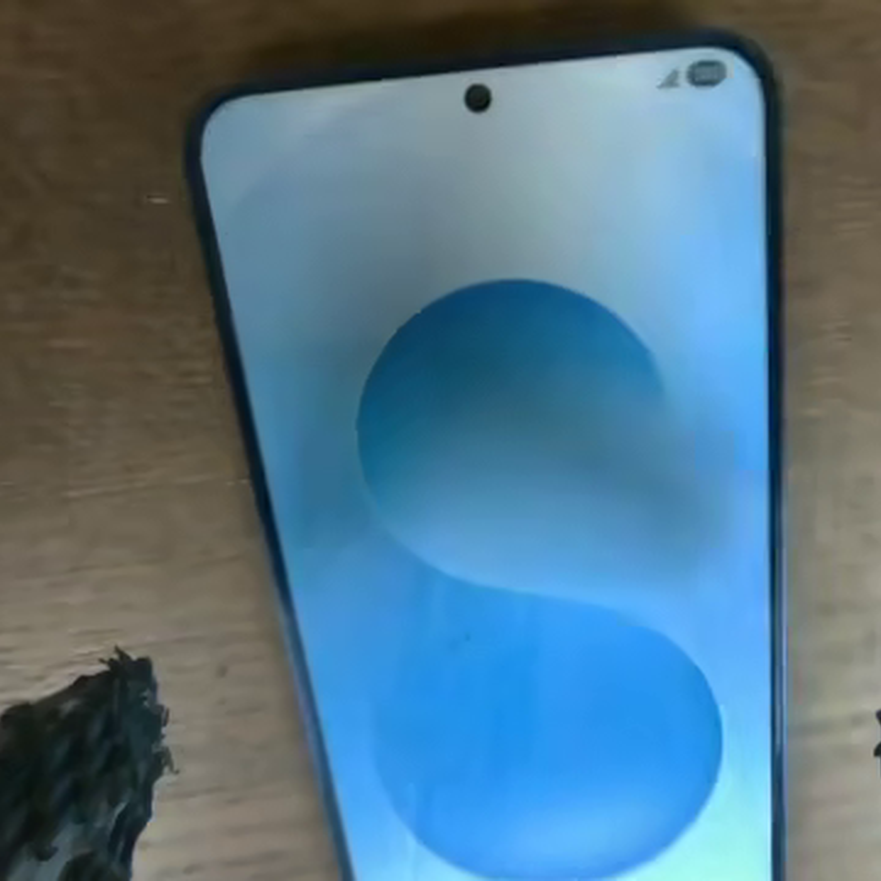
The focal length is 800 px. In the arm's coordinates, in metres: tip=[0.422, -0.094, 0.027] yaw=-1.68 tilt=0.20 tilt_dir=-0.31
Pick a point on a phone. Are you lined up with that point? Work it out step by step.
Phone: at (500, 441)
Going straight down, the gripper lands at: (526, 608)
Offset right in the picture ~ -0.004 m
Offset up in the picture ~ 0.028 m
Picture right, in the arm's axes = (cos(yaw), sin(yaw)) = (cos(-1.68), sin(-1.68)) = (-0.109, -0.994)
Picture up, in the arm's axes = (-sin(yaw), cos(yaw)) = (0.994, -0.109)
Move = offset right * picture right + offset up * picture up = -0.004 * (-0.109, -0.994) + 0.028 * (0.994, -0.109) = (0.028, 0.001) m
Target = tip + move = (0.422, -0.094) + (0.028, 0.001) = (0.450, -0.093) m
Distance to move = sqrt(0.028**2 + 0.001**2) = 0.028 m
Lined up (within 0.02 m)? 0.028 >= 0.02, so no
